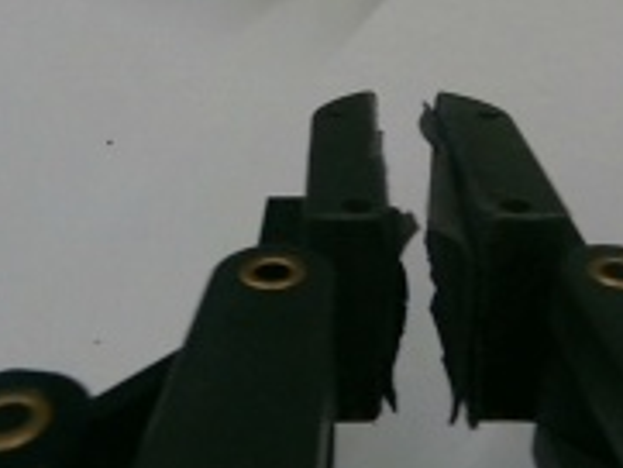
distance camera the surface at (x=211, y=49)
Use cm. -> 21.2 centimeters
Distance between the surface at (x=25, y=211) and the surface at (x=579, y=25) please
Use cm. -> 14.7 centimeters
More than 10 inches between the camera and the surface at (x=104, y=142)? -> no
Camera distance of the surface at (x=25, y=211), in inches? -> 7.5 inches
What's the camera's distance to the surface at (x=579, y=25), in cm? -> 18.1 centimeters
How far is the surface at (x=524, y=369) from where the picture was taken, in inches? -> 3.3 inches
